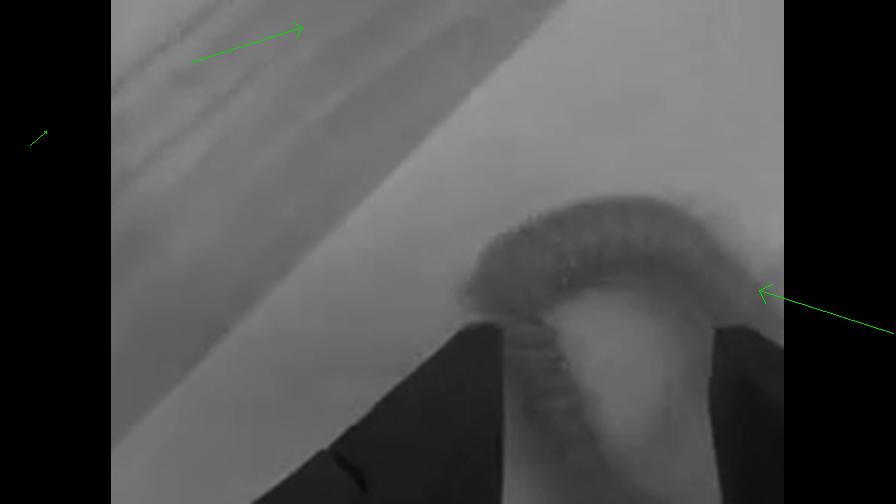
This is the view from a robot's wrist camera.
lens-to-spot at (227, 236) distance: 11.3 cm
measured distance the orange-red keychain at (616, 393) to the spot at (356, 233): 3.8 cm
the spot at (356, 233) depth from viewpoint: 11.6 cm
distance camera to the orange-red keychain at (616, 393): 12.2 cm
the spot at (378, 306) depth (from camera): 11.6 cm
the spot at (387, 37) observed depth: 11.8 cm
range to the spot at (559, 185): 12.2 cm
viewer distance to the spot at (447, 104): 11.9 cm
